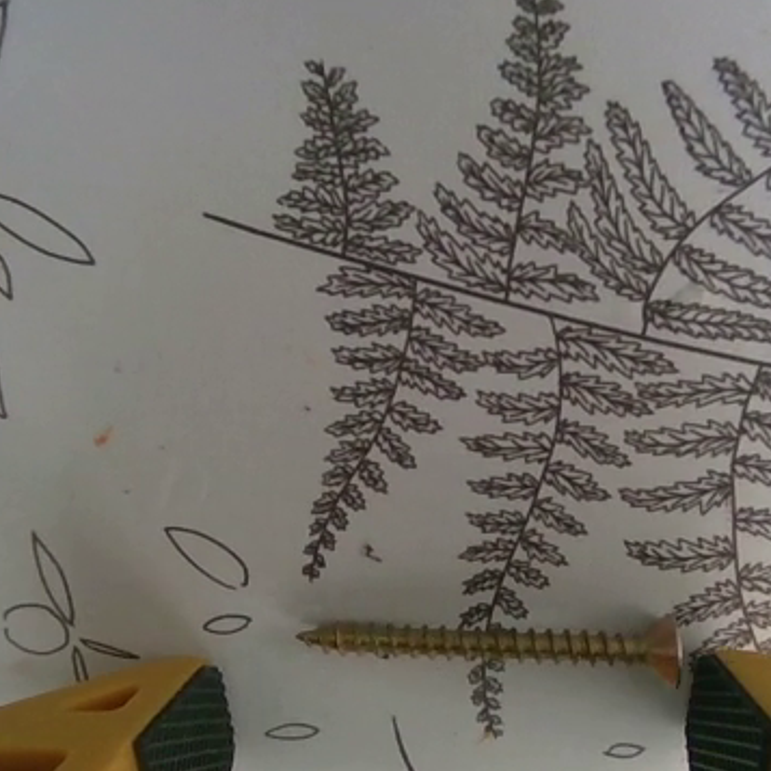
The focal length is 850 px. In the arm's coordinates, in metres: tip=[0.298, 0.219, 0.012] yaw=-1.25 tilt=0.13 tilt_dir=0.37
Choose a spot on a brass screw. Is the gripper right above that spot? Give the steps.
Brass screw: pixel (493, 642)
Spot straight below the gripper: (458, 694)
Error right in the image ≈ 0.003 m
Error up in the image ≈ 0.007 m
Image right, in the arm's axes = (cos(yaw), sin(yaw)) = (cos(-1.25), sin(-1.25)) = (0.315, -0.949)
Image up, in the arm's axes = (-sin(yaw), cos(yaw)) = (0.949, 0.315)
Move = error right × image right + error up × image up = 0.003 × (0.315, -0.949) + 0.007 × (0.949, 0.315) = (0.008, -0.001) m
Goal = tip + move = (0.298, 0.219) + (0.008, -0.001) = (0.306, 0.218) m
Distance to move = √(0.008² + (-0.001)²) = 0.008 m
Lined up (within 0.02 m)? 0.008 < 0.02, so yes
